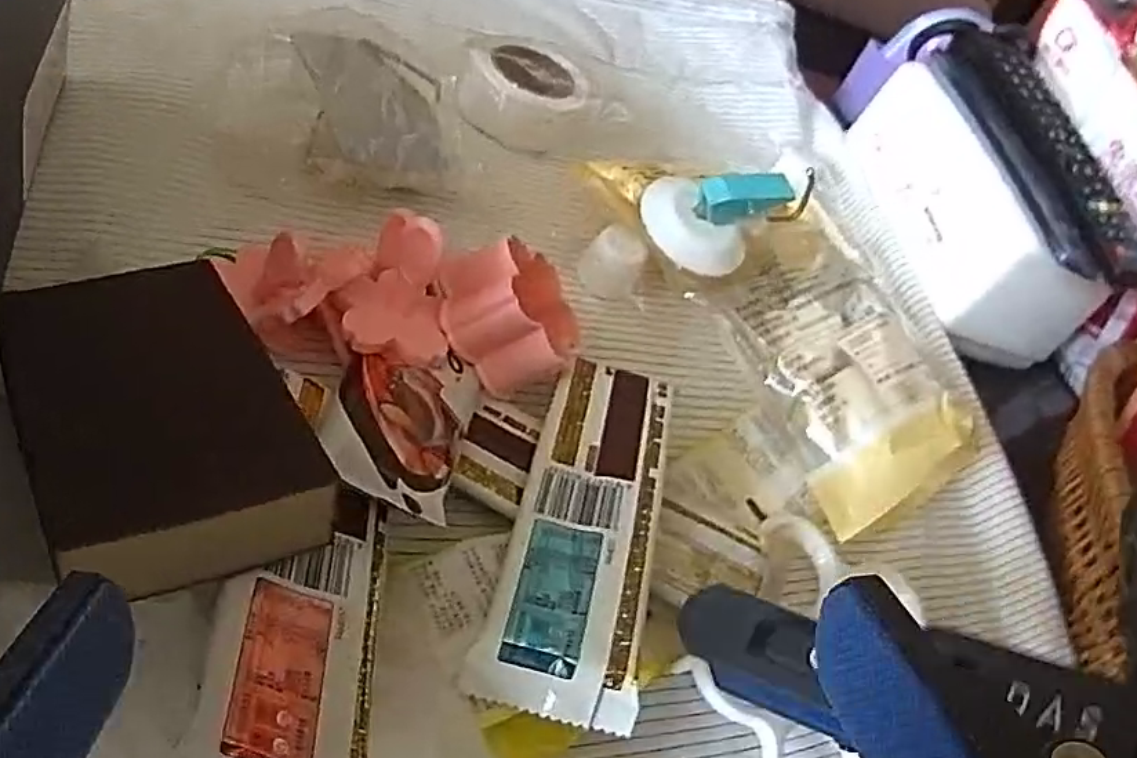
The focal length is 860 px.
Turn this picture upside down. Is the tape roll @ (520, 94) then on the left or right of the barcoded snack packet @ (275, 749)?

left

To nest the barcoded snack packet @ (275, 749) onto the tape roll, which horizontal direction must the barcoded snack packet @ (275, 749) move as the camera sees it: left or right?

right

Would a camera move just long enough to touch the tape roll be too short to touch the barcoded snack packet @ (275, 749)?

no

Measuring in pixels up from the bottom edge of the photo, is the tape roll at a lesser height than the barcoded snack packet @ (275, 749)?

no

To get the barcoded snack packet @ (275, 749) sharp after focusing on the tape roll, would the focus have to move farther out?

no

When a scanner sweeps this picture from top to bottom, does it reach the tape roll earlier than the barcoded snack packet @ (275, 749)?

yes

